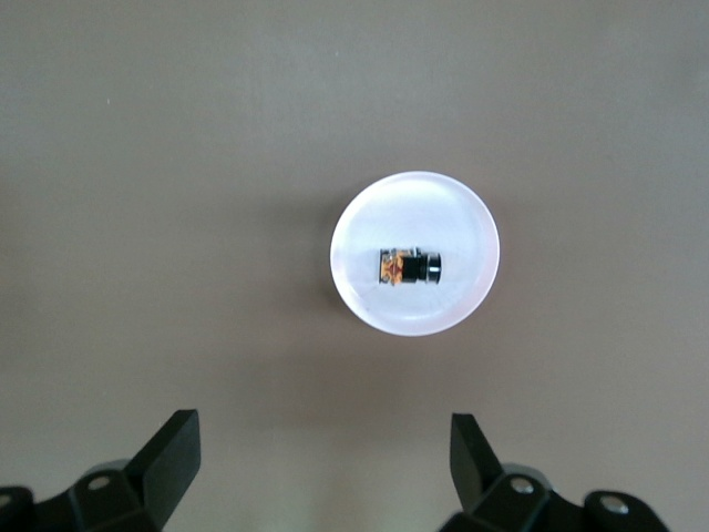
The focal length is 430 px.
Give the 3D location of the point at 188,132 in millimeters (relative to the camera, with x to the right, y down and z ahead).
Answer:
(-176, -142, 446)

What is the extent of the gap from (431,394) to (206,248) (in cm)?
32.2

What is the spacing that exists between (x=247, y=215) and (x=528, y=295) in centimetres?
33.5

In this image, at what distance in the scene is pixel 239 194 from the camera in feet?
1.52

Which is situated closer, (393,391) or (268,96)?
(268,96)

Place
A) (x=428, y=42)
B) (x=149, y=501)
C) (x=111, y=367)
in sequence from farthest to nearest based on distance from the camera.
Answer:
(x=111, y=367) → (x=428, y=42) → (x=149, y=501)

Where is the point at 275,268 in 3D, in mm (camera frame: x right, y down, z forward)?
(-93, 1, 489)

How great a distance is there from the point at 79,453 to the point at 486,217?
0.59 m

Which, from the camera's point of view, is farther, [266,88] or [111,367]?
[111,367]

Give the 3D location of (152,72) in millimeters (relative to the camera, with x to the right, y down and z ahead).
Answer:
(-207, -197, 429)

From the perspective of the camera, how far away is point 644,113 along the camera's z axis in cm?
44.2

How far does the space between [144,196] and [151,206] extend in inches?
0.49

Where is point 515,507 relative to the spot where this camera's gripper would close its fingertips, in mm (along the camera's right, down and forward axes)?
(47, -5, -67)

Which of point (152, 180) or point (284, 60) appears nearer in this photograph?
point (284, 60)

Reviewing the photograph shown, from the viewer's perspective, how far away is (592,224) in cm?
47.6

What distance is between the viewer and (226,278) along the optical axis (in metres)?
0.49

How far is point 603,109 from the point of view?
1.448 ft

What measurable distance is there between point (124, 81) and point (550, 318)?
1.751 ft

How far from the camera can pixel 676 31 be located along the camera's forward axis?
421 mm

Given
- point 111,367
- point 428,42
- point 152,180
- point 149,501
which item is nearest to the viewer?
point 149,501

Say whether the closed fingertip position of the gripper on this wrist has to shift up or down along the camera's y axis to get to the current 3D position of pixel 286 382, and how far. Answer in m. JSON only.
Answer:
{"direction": "down", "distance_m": 0.082}

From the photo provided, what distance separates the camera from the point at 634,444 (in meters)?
0.56

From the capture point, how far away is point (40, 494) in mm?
576

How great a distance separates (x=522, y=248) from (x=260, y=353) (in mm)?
329

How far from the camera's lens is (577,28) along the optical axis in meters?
0.42

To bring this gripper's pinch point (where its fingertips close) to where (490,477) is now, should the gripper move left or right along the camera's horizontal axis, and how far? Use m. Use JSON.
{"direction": "right", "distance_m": 0.046}

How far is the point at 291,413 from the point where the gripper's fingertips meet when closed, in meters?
0.41
